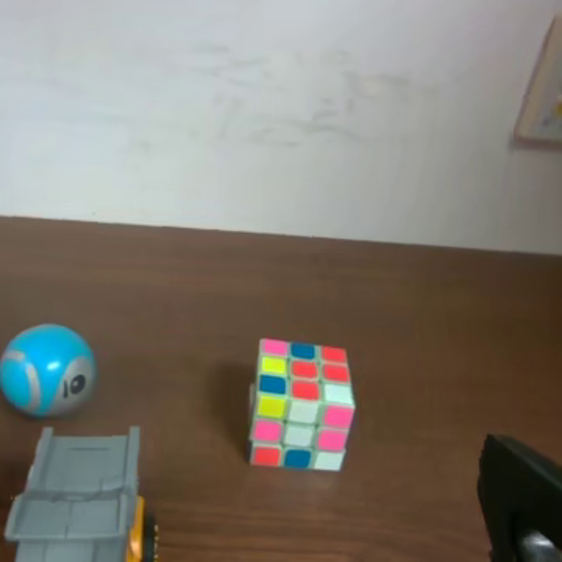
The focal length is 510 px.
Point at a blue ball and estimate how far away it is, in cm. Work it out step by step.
Location: (47, 373)
Edge pixels: (47, 325), (47, 414)
Apparent span = 414 - 325 = 89 px
Actual span: about 5.5 cm
Distance = focal length * actual span / apparent span = 510 * 5.5 / 89 = 31.5 cm
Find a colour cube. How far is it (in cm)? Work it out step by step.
Location: (300, 389)
Edge pixels: (297, 468), (306, 343)
Apparent span = sqrt((306 - 297)^2 + (468 - 343)^2) = 125 px
Actual span: about 7.7 cm
Distance = focal length * actual span / apparent span = 510 * 7.7 / 125 = 31.4 cm
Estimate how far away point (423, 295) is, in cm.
51.9
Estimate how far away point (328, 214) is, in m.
0.62
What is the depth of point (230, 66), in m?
0.54
